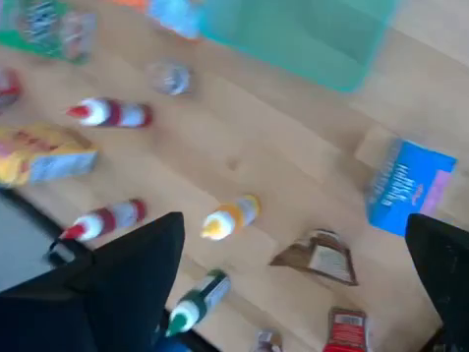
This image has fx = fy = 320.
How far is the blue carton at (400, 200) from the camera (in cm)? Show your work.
Actual size ≈ 6.8 cm
Edges: (387, 230), (424, 148)
Size in pixels = √((424 - 387)² + (230 - 148)²) = 90 px
Distance = focal length · actual size / size in pixels = 320 · 6.8 / 90 = 24.2 cm
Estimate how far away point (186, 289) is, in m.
0.455
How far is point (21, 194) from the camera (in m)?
0.523
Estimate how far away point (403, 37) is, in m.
0.342
